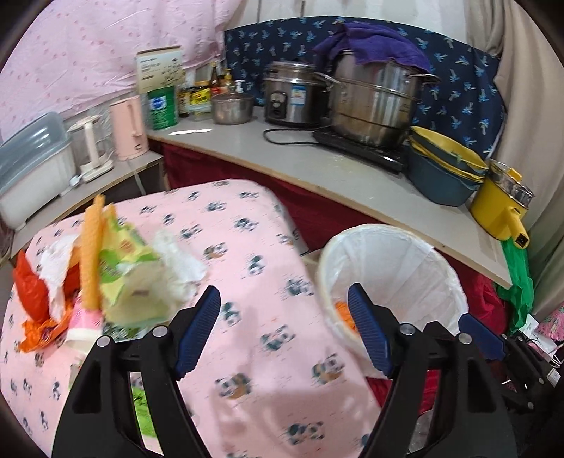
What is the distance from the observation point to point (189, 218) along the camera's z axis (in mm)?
374

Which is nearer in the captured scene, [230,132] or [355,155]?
[355,155]

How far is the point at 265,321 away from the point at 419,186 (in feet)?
1.565

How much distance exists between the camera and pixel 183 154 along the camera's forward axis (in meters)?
0.694

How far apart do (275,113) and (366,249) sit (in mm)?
598

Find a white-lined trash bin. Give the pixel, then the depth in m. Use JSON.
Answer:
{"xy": [391, 261], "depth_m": 0.391}

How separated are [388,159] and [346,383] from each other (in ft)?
1.695

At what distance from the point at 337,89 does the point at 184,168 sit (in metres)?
0.617

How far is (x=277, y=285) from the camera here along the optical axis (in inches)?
10.95

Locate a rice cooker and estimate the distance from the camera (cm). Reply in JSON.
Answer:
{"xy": [293, 95], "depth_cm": 66.0}

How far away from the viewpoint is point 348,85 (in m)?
0.458

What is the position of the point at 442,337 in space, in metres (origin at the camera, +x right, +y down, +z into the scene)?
(0.069, 0.047, 0.066)

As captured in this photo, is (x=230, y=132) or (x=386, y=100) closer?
(x=386, y=100)

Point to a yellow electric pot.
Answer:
(501, 208)

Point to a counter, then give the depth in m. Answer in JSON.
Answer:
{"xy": [353, 183], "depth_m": 0.454}

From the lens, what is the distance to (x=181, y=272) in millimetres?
256

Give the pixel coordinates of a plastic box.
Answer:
(32, 159)

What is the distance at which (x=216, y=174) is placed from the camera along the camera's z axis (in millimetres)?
648

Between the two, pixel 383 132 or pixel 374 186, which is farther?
pixel 383 132

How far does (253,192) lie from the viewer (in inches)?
17.39

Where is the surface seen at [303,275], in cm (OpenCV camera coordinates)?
(2.8, 6.4, 28.9)

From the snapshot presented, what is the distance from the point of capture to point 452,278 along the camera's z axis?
0.903 ft

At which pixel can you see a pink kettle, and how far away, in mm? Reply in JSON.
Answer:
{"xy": [129, 127], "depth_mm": 591}
